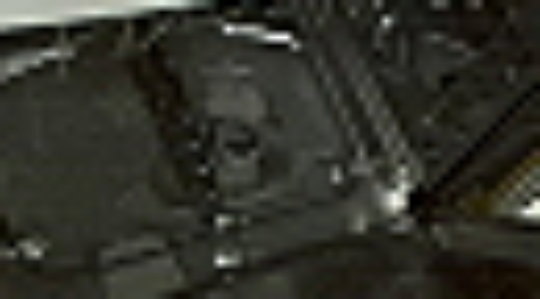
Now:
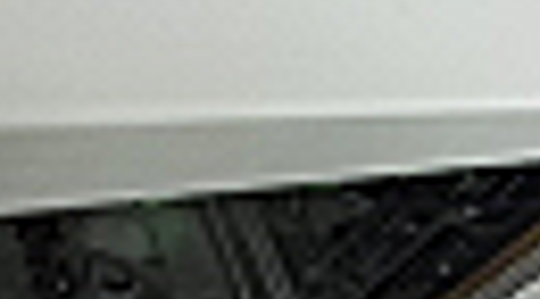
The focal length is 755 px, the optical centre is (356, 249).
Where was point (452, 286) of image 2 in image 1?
out of view
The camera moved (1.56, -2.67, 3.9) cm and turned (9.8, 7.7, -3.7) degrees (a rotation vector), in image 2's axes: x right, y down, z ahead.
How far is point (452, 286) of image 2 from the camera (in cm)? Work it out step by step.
Same point in image 1: out of view, so can't triangulate
Depth: about 82.8 cm
